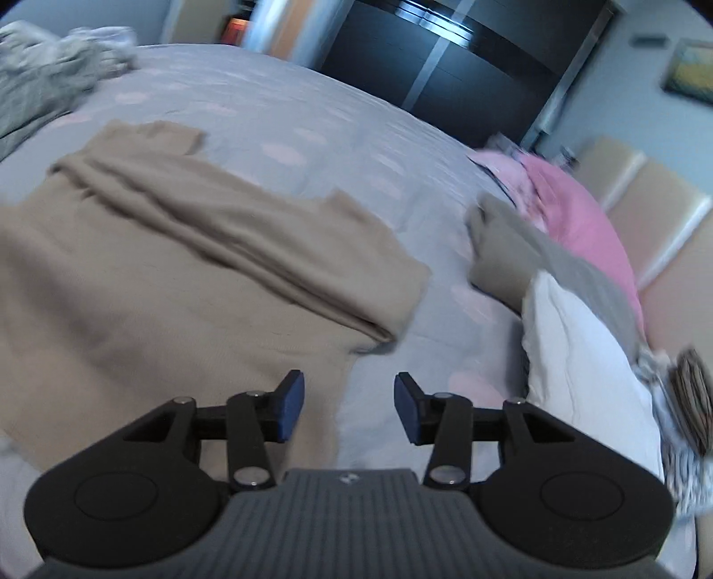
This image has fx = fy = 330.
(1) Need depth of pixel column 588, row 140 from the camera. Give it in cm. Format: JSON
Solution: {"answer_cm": 138.5}
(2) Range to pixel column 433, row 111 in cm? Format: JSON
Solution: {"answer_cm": 193.7}
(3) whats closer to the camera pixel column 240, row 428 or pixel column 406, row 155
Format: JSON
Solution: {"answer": "pixel column 240, row 428"}
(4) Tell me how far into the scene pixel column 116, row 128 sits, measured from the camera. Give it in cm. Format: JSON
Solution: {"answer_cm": 27.9}
